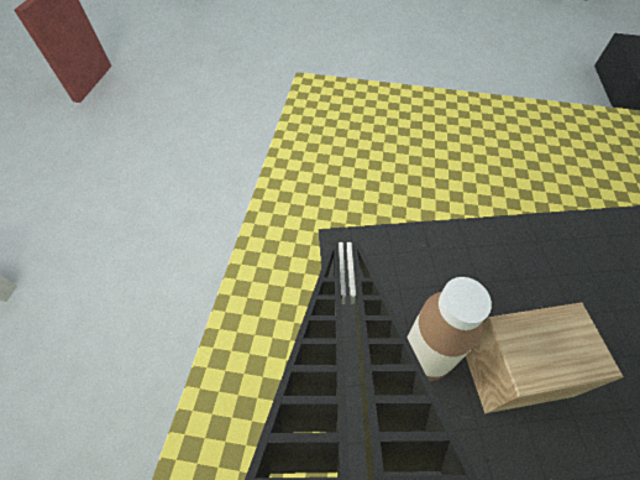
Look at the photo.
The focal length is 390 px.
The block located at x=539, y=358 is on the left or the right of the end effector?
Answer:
Right
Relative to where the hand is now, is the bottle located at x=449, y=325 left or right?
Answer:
Right
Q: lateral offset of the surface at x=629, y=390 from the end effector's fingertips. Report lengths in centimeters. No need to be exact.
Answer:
Right by 24 centimeters
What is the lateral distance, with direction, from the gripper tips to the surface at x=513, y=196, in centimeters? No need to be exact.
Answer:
Right by 21 centimeters
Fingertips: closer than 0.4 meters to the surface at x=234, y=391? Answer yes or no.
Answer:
Yes
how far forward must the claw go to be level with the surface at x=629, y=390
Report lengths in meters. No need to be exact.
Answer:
Approx. 0.06 meters
